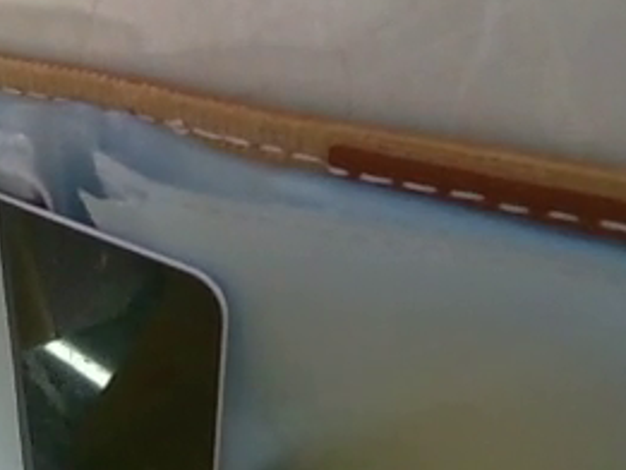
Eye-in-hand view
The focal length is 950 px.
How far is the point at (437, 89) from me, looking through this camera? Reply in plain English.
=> In camera coordinates, the point at (437, 89) has a depth of 68 millimeters.
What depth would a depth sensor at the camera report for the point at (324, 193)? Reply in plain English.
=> The z-distance from the camera to the point at (324, 193) is 72 millimeters.
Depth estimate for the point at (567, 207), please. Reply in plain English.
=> Along the camera's viewing axis, the point at (567, 207) is 67 millimeters out.
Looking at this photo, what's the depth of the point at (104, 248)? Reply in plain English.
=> The photo places the point at (104, 248) at a depth of 80 millimeters.
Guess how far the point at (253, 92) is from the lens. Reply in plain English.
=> The estimated depth of the point at (253, 92) from the camera is 74 millimeters.
